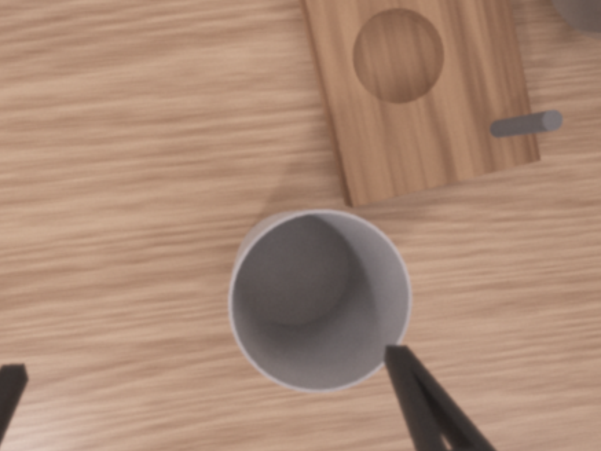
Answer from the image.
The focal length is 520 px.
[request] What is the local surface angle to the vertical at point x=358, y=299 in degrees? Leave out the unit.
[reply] 5
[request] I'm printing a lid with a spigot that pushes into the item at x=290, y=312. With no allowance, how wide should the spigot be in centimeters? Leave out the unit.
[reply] 6.5
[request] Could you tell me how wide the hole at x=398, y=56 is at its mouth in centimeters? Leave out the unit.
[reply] 4.3
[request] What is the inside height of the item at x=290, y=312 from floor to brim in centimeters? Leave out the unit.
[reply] 6.6
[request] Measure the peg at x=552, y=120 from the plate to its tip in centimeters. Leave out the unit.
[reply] 4.0
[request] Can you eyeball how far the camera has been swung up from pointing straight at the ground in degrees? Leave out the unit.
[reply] 11
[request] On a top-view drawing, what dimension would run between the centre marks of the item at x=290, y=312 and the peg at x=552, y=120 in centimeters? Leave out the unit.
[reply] 11.7
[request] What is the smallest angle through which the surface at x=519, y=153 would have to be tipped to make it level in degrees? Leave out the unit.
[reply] 0
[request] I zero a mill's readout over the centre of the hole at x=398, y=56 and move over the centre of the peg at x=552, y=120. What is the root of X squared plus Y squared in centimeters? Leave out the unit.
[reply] 5.9
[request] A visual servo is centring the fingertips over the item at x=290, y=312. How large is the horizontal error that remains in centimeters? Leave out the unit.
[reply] 4.2
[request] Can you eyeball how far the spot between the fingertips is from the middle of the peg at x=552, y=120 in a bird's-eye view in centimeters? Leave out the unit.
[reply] 14.9
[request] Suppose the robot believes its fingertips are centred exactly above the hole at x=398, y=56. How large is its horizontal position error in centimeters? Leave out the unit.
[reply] 12.7
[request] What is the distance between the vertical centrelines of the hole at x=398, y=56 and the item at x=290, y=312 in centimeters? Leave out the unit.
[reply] 11.1
